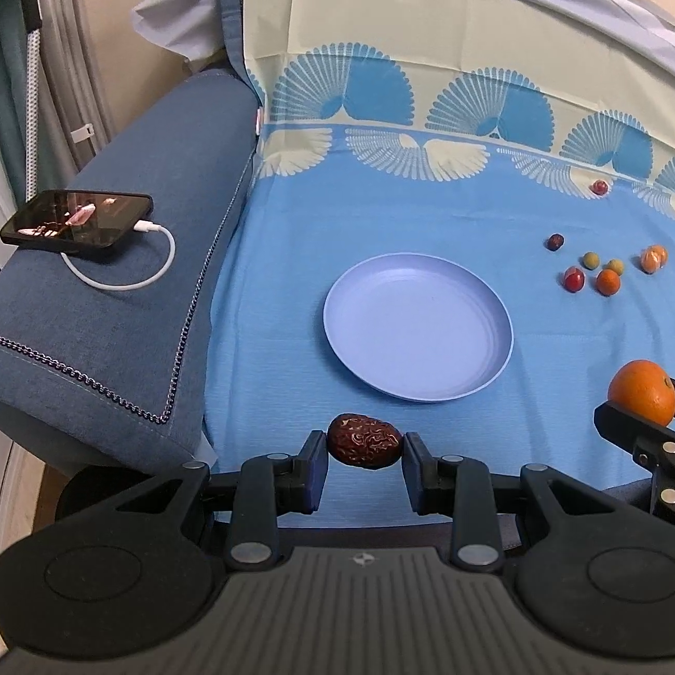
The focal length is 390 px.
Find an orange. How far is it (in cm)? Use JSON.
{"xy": [642, 388], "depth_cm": 14.2}
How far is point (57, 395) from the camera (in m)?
0.190
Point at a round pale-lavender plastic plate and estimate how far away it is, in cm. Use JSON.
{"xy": [414, 324], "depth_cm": 41.2}
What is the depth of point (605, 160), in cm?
67.6
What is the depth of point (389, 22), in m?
0.501
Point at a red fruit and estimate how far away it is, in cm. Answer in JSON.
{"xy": [572, 280], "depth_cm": 45.4}
